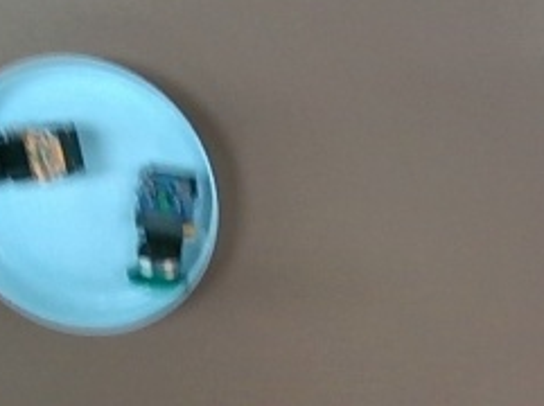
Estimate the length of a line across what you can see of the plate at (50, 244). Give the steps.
True size: about 18.7 cm
Edge pixels: (80, 57), (80, 332)
Apparent size = 332 - 57 = 275 px
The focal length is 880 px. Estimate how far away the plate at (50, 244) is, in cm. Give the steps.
Distance from the camera = focal length * true size / apparent size = 880 * 18.7 / 275 = 59.8 cm
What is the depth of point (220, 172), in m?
0.59
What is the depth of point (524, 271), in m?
0.59
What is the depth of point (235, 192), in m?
0.59
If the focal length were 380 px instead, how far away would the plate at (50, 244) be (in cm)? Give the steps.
Distance from the camera = focal length * true size / apparent size = 380 * 18.7 / 275 = 25.8 cm
